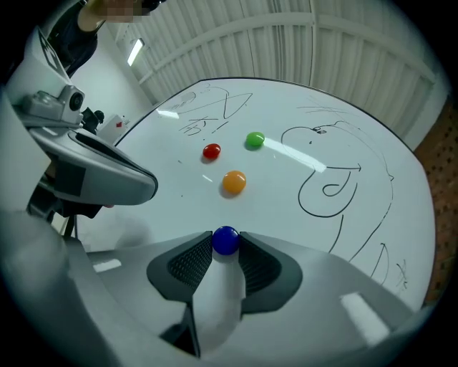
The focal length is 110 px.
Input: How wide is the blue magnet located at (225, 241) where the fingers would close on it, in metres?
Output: 0.025 metres
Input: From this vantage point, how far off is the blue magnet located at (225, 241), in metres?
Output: 0.083 metres
